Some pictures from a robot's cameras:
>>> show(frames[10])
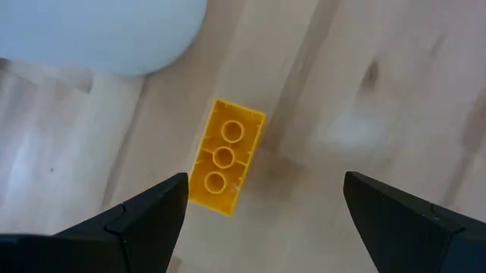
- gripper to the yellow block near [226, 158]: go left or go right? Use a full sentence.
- Aligning the TCP with the yellow block near [226, 158] requires a shift to the left.
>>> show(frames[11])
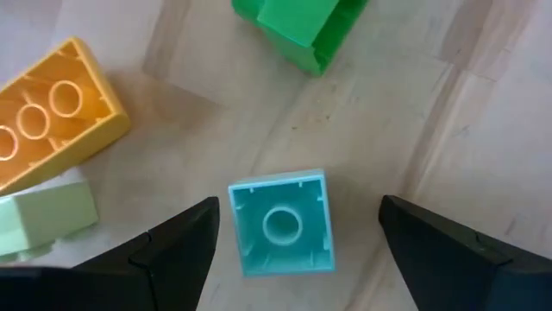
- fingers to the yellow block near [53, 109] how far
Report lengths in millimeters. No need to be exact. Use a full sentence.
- The yellow block near [53, 109] lies roughly 99 mm from the fingertips.
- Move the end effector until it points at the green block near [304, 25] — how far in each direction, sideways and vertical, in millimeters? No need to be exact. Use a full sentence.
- In the wrist camera view, aligning the jaws with the green block near [304, 25] takes a move of 3 mm left and 63 mm up.
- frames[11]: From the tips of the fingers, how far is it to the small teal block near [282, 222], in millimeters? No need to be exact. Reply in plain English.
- Straight-line range from the fingertips to the small teal block near [282, 222]: 17 mm.
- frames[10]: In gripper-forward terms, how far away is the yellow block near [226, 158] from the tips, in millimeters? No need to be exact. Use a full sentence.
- Counting only the direction the gripper points, the yellow block near [226, 158] is ahead of the jaw tips by 37 mm.
